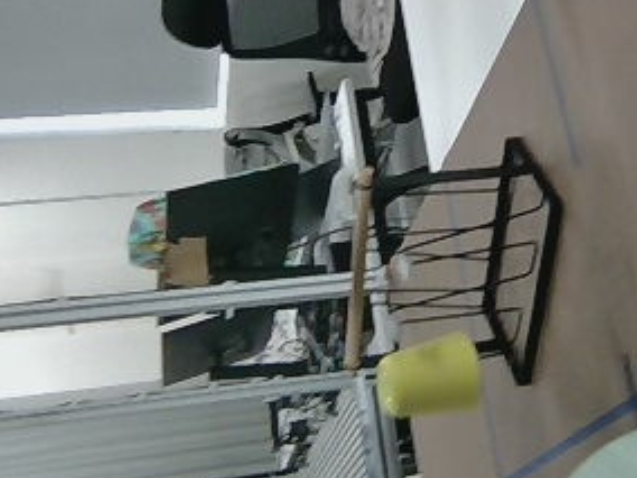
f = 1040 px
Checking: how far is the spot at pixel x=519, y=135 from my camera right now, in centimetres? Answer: 104.6 centimetres.
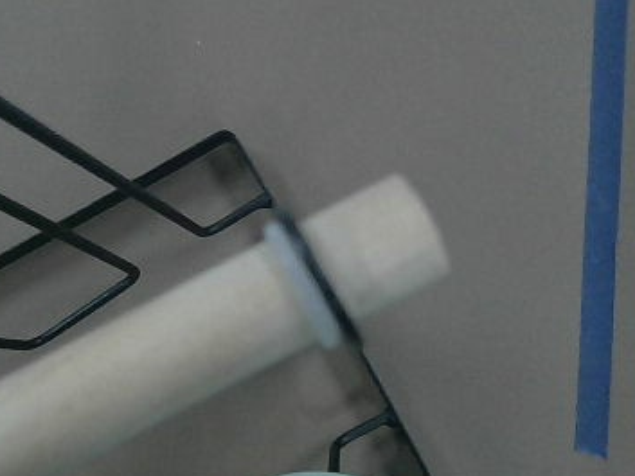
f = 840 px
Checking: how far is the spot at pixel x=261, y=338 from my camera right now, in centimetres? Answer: 9.6 centimetres.
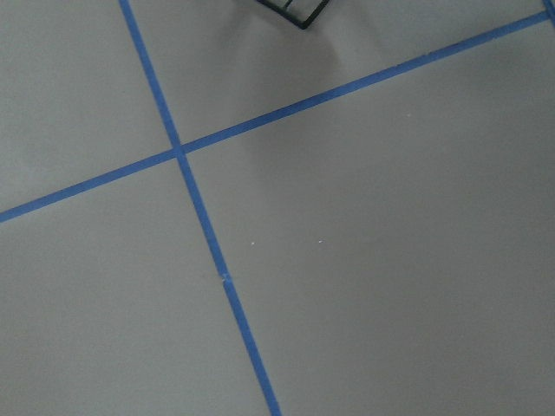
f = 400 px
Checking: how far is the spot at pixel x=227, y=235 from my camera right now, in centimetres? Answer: 37.2 centimetres.
